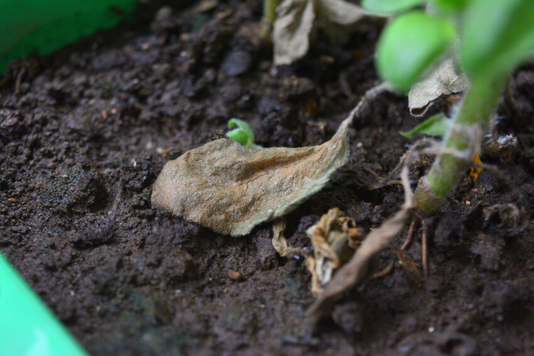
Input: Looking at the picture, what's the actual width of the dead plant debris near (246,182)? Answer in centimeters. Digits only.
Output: 2.0
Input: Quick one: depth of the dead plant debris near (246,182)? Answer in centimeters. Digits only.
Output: 16.5
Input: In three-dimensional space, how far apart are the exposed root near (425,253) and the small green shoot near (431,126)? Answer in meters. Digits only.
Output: 0.030
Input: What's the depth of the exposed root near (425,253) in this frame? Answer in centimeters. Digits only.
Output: 15.2
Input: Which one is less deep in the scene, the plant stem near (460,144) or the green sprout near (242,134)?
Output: plant stem
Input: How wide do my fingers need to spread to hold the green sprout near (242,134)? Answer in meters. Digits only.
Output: 0.005
